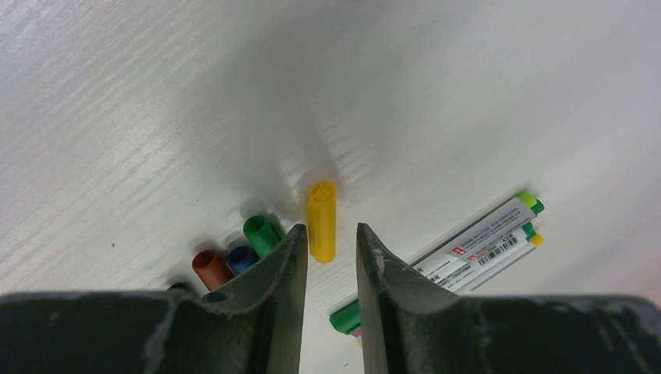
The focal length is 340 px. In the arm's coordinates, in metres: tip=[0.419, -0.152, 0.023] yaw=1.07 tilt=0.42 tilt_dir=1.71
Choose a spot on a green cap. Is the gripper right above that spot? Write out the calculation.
Green cap: pixel (345, 319)
Where the gripper would land: (331, 230)
Offset right in the image ≈ 0.010 m
Offset up in the image ≈ -0.082 m
Image right, in the arm's axes = (cos(yaw), sin(yaw)) = (cos(1.07), sin(1.07)) = (0.480, 0.877)
Image up, in the arm's axes = (-sin(yaw), cos(yaw)) = (-0.877, 0.480)
Move = offset right * image right + offset up * image up = 0.010 * (0.480, 0.877) + (-0.082) * (-0.877, 0.480) = (0.077, -0.031) m
New position = tip + move = (0.419, -0.152) + (0.077, -0.031) = (0.496, -0.183) m
Length of the move = sqrt(0.077^2 + (-0.031)^2) = 0.083 m
Lined up (within 0.02 m)? 0.083 >= 0.02, so no
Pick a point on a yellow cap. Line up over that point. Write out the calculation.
Yellow cap: pixel (322, 202)
Where the gripper would land: (331, 230)
Offset right in the image ≈ -0.004 m
Offset up in the image ≈ 0.015 m
Image right, in the arm's axes = (cos(yaw), sin(yaw)) = (cos(1.07), sin(1.07)) = (0.480, 0.877)
Image up, in the arm's axes = (-sin(yaw), cos(yaw)) = (-0.877, 0.480)
Move = offset right * image right + offset up * image up = -0.004 * (0.480, 0.877) + 0.015 * (-0.877, 0.480) = (-0.015, 0.004) m
New position = tip + move = (0.419, -0.152) + (-0.015, 0.004) = (0.404, -0.148) m
Length of the move = sqrt((-0.015)^2 + 0.004^2) = 0.016 m
Lined up before the move (within 0.02 m)? 0.016 < 0.02, so yes
